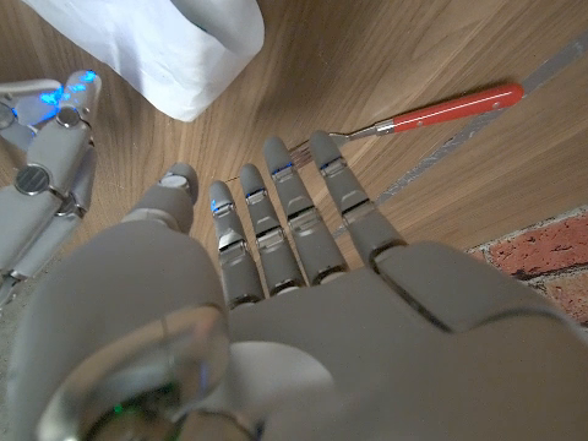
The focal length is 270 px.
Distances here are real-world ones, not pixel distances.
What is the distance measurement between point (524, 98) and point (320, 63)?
17.6 cm

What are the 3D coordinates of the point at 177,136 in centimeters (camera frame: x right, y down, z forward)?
(-11.3, -7.4, 25.0)

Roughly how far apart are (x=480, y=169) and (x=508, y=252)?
0.749 ft

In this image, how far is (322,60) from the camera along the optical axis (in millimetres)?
205

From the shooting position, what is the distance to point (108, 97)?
0.682 ft

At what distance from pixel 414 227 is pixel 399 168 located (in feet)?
0.517

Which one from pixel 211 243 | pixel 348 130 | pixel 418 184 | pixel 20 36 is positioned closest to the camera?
pixel 20 36

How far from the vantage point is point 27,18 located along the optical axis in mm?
156

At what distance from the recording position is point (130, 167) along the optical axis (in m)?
0.281

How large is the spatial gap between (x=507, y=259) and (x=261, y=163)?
1.435 ft

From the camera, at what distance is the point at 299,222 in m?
0.123

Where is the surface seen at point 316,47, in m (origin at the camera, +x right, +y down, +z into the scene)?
(0.014, -0.111, 0.197)

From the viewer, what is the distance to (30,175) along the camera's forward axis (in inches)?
3.88

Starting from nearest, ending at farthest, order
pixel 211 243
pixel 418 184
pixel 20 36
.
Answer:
pixel 20 36
pixel 418 184
pixel 211 243

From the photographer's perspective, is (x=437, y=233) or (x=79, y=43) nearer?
(x=79, y=43)

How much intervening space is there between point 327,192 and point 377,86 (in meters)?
0.141

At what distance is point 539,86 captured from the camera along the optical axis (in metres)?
0.247

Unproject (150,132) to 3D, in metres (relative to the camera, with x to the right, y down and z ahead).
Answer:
(-0.137, -0.076, 0.243)

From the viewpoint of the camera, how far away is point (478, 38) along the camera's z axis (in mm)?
206

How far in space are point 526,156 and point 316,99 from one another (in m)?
0.239

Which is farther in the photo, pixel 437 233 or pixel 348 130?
pixel 437 233

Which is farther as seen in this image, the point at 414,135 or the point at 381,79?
the point at 414,135

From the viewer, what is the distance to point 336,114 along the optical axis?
0.248m
